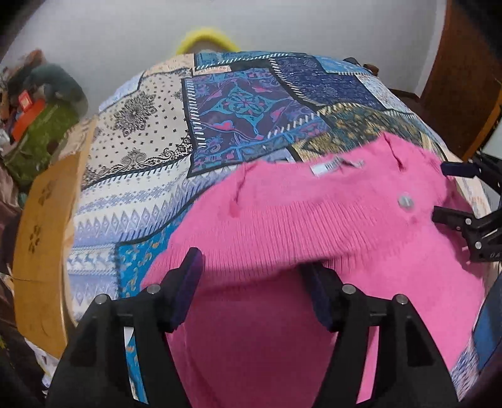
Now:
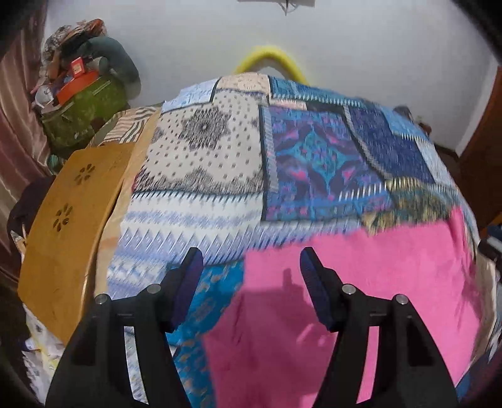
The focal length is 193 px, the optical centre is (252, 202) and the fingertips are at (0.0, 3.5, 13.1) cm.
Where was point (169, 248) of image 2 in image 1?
[115, 228]
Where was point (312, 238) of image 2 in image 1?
[236, 174]
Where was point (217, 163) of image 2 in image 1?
[148, 139]
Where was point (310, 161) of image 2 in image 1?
[234, 110]
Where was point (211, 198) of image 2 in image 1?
[146, 172]
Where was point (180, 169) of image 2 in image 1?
[117, 156]
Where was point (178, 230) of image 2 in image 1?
[120, 209]
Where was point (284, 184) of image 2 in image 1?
[211, 139]
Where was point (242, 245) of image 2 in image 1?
[174, 204]
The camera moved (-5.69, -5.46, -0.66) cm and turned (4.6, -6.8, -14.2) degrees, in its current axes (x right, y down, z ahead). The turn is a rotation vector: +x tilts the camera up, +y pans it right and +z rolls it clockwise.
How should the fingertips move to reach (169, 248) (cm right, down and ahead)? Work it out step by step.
Match in image 1: (115, 228)
Lens distortion: too large to triangulate
Depth by eye ≈ 25.0 cm
Right of the camera ≈ -11.7 cm
Down from the camera ≈ 6.4 cm
Offset = (right, down, depth) - fingertips = (-11.7, 6.4, 25.0) - (0.0, 3.5, 13.1) = (-11.7, 2.9, 11.9) cm
Between the fingers? no
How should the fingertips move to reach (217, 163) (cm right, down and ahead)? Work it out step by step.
Match in image 1: (148, 139)
Lens distortion: too large to triangulate
Depth by eye ≈ 32.4 cm
Right of the camera ≈ -5.9 cm
Down from the camera ≈ -6.8 cm
Offset = (right, down, depth) - fingertips = (-5.9, -6.8, 32.4) - (0.0, 3.5, 13.1) = (-5.9, -10.3, 19.3) cm
Between the fingers? no
